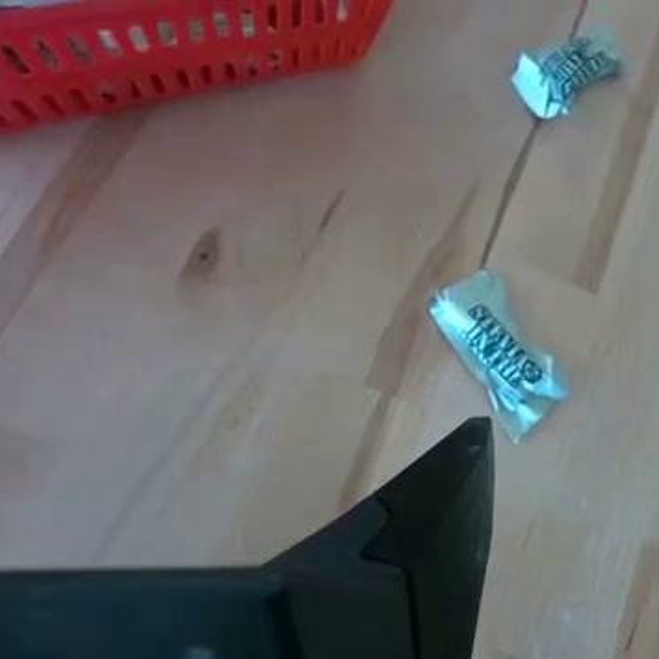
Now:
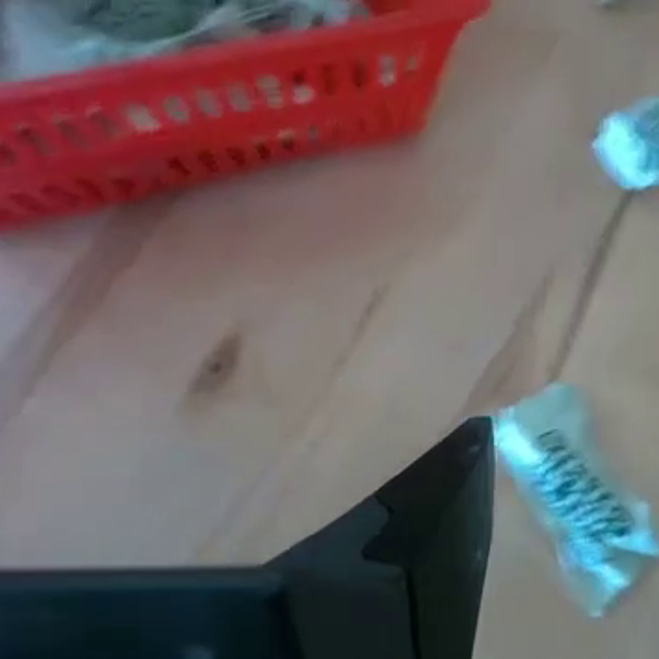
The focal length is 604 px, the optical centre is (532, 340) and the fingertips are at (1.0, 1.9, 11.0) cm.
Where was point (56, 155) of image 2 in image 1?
[46, 69]
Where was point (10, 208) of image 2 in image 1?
[1, 115]
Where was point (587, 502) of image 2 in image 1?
[507, 357]
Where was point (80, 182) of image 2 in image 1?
[68, 94]
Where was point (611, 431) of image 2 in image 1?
[524, 305]
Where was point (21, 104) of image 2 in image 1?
[11, 28]
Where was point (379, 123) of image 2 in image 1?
[334, 53]
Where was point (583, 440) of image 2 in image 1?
[503, 312]
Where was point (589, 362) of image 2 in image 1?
[507, 255]
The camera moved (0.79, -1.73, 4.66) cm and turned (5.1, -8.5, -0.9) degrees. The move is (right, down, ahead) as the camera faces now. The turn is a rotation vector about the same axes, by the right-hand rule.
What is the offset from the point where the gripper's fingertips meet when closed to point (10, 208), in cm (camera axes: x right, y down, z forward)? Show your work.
Match in image 1: (1, 115)
Lens distortion: small
Without the rotation = (1, 115) rotated by (-5.1, 8.5, 0.9) degrees = (156, 188)
Shift in x = 156 − 10 = 146 px
Pixels from centre = 156 − 532 = -376 px
Depth = (focal length × move right − pixels from centre × move ahead) ÷ shift = (604 × 0.79 − (-376) × 4.66) ÷ 146 = (477.16 − (-1752.16)) ÷ 146 = 2229.32 ÷ 146 = 15.3 cm
Right of the camera ≈ -13.4 cm
Down from the camera ≈ -3.4 cm
From the fingertips = (right, down, depth) − fingertips = (-13.4, -3.4, 15.3) − (1.0, 1.9, 11.0) = (-14.4, -5.3, 4.3) cm
Is that point where the fingertips would close? no
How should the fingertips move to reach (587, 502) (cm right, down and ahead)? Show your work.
Match in image 1: (507, 357)
Lens distortion: small
Without the rotation = (507, 357) rotated by (-5.1, 8.5, 0.9) degrees = (596, 412)
Shift in y = 412 − 502 = -90 px
Pixels from centre = 412 − 340 = 72 px
Depth = (focal length × move down − pixels from centre × move ahead) ÷ shift = (604 × (-1.73) − 72 × 4.66) ÷ (-90) = (-1044.92 − 335.52) ÷ (-90) = -1380.44 ÷ (-90) = 15.3 cm
Right of the camera = (x − centre x) × depth ÷ focal length = (587 − 532) × 15.3 ÷ 604 = 1.4 cm
Down from the camera = (y − centre y) × depth ÷ focal length = (502 − 340) × 15.3 ÷ 604 = 4.1 cm
From the fingertips = (right, down, depth) − fingertips = (1.4, 4.1, 15.3) − (1.0, 1.9, 11.0) = (0.4, 2.2, 4.3) cm
Is that point where the fingertips would close? no
